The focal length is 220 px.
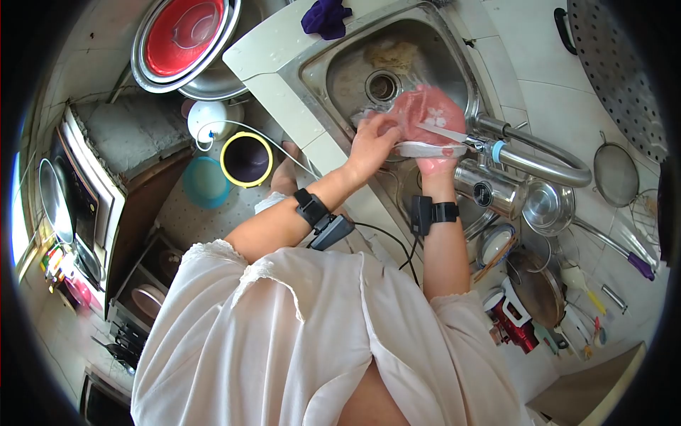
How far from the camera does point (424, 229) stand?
0.364 meters

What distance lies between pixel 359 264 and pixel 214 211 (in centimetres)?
129.5

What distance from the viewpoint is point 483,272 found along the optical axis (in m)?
0.661

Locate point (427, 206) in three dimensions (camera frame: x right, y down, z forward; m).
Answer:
(0.142, -0.011, 0.359)

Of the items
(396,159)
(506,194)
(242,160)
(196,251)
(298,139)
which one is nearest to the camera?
(506,194)

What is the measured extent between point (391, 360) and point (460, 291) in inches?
8.93

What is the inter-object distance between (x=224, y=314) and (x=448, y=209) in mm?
374

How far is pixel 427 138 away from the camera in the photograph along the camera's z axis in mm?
378

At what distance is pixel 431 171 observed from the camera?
0.386 m

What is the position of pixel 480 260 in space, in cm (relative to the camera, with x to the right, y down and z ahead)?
(47.1, 16.4, 64.0)

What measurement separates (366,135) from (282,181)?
1.549ft

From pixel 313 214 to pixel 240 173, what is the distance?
1.019 m

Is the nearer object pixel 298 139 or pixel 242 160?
pixel 298 139

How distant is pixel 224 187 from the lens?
1.130m

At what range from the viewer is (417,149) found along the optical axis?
0.379 metres

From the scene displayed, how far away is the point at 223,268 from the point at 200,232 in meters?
1.422

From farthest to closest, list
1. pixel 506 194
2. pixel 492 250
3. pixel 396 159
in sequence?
pixel 492 250
pixel 396 159
pixel 506 194

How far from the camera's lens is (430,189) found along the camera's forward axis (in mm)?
384

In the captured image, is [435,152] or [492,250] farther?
[492,250]

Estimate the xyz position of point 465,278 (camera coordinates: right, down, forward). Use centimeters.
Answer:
(21.8, 11.7, 33.6)

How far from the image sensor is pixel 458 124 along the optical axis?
360 millimetres

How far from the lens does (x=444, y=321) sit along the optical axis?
0.254m

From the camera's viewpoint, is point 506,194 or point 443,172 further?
point 443,172
